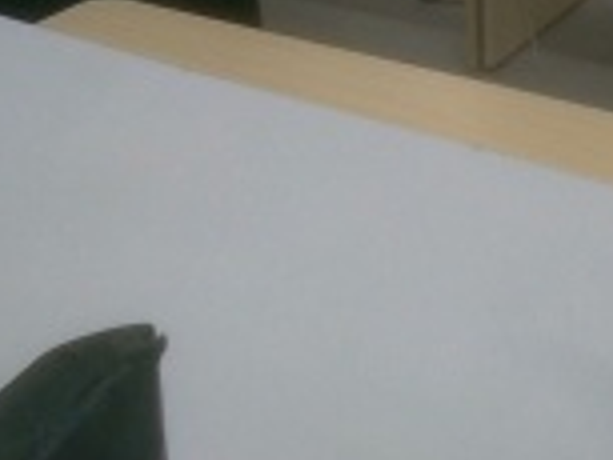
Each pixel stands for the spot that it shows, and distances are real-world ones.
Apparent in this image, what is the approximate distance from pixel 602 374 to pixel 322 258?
131 millimetres

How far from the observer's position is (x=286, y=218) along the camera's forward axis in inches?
15.75

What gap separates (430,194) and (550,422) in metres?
0.149

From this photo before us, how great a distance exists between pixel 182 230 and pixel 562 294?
0.568 ft

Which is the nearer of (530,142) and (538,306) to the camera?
(538,306)

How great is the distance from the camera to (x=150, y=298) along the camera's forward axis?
14.36 inches

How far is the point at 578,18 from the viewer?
6.799ft

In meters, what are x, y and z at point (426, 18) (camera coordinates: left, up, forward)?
(-0.304, 0.522, 2.188)

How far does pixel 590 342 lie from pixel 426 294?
0.224ft

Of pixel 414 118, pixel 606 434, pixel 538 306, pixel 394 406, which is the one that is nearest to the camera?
pixel 606 434

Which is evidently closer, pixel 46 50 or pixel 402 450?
pixel 402 450

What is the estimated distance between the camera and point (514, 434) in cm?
27.4

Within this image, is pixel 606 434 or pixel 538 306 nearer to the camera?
pixel 606 434

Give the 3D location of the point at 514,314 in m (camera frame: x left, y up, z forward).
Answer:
(-0.079, -0.032, 0.322)

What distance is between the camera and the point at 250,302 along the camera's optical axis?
0.353 metres

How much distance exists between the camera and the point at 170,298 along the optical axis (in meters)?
0.363

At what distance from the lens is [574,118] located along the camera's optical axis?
48.0cm

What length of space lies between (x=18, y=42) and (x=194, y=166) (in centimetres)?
21.8

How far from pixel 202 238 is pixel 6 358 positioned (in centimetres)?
9.6

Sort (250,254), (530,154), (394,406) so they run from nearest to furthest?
(394,406)
(250,254)
(530,154)

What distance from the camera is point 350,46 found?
2.098 m

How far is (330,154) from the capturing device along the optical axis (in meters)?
0.441

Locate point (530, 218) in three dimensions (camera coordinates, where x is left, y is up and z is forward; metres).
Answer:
(-0.098, 0.005, 0.372)
